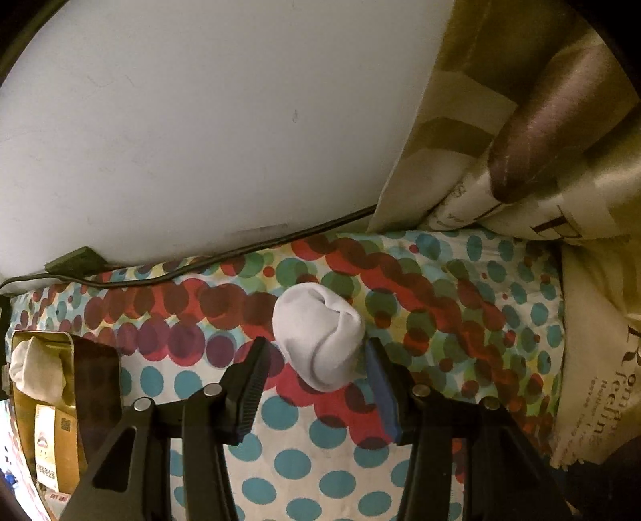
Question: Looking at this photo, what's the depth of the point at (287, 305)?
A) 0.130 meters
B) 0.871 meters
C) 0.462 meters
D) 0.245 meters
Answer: A

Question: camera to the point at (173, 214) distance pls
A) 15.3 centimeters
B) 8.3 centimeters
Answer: A

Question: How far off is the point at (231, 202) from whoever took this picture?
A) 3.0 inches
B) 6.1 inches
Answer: B

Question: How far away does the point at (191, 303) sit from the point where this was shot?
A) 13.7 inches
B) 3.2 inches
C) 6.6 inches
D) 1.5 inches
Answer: C

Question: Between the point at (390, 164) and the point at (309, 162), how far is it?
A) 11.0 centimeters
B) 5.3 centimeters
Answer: B

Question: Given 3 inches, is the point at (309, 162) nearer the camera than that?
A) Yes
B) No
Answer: B

